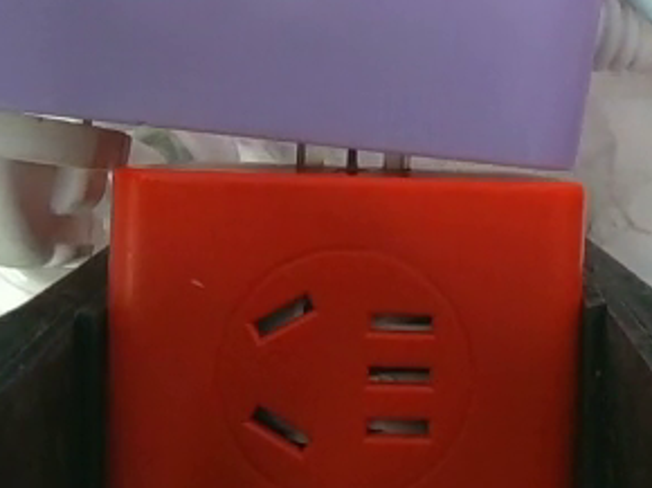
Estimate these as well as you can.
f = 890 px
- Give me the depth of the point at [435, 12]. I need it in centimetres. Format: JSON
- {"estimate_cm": 10.4}
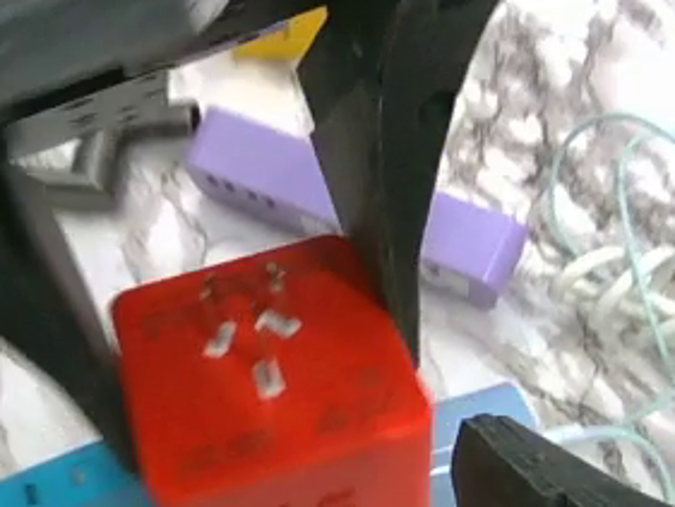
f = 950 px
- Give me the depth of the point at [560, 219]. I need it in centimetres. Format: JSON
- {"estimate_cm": 48.3}
